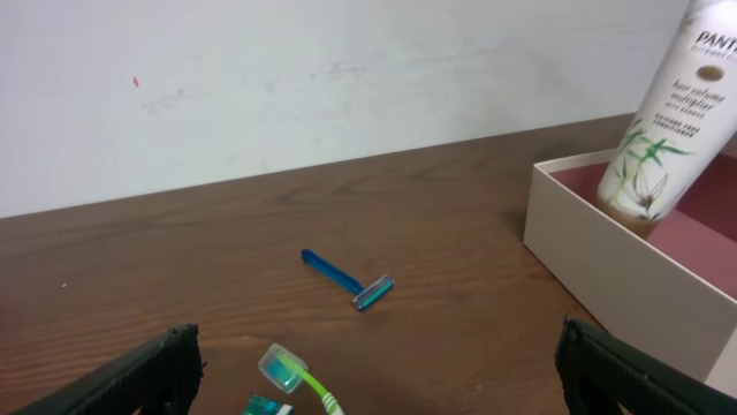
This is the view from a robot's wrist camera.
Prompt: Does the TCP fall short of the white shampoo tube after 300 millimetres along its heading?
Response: No

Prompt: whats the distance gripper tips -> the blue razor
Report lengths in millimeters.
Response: 244 millimetres

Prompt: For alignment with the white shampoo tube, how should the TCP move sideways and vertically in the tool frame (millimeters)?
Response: Right 199 millimetres; up 14 millimetres

